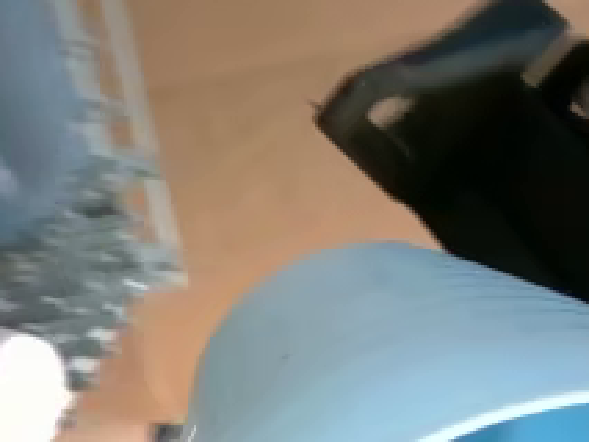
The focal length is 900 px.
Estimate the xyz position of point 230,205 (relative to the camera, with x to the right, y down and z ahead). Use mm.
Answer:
(-73, -17, 993)

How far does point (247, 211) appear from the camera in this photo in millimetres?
994

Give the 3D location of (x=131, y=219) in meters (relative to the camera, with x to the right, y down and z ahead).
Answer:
(-0.155, -0.001, 0.835)

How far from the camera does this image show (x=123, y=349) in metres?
0.99

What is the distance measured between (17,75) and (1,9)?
4.1cm

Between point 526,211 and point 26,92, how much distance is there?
0.37 meters

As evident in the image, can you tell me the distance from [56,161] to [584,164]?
38.7 centimetres

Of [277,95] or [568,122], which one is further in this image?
[277,95]

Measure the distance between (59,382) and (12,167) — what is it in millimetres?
141

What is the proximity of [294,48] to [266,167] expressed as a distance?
0.13 meters

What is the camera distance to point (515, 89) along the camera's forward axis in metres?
0.26

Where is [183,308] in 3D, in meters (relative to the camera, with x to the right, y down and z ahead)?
(-0.131, 0.101, 1.035)

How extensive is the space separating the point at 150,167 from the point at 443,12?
0.33 meters

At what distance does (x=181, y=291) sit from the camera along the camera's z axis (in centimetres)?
102.9

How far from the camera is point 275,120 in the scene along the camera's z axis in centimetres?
96.2

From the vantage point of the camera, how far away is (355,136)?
22.2cm

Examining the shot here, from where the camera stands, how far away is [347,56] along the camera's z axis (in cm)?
93.9

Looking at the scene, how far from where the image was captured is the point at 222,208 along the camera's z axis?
0.99 m

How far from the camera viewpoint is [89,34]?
80.6 cm
